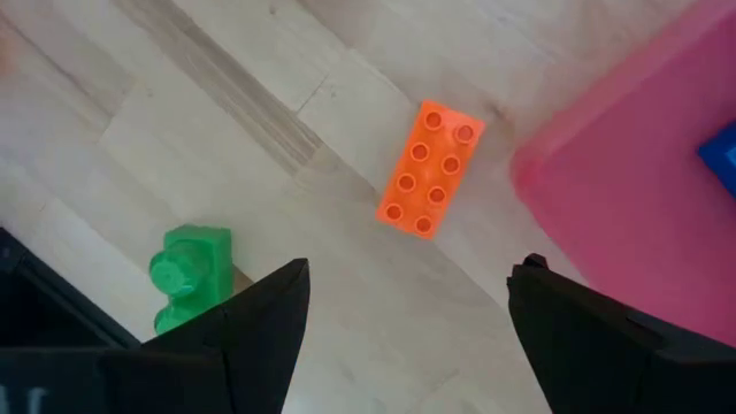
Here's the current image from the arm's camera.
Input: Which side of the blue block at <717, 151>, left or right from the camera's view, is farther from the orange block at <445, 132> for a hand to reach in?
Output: right
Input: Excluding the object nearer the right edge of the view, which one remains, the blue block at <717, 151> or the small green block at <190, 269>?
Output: the small green block
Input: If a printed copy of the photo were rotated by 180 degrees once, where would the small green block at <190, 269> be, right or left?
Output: right
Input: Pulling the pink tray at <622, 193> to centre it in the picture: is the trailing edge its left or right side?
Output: right
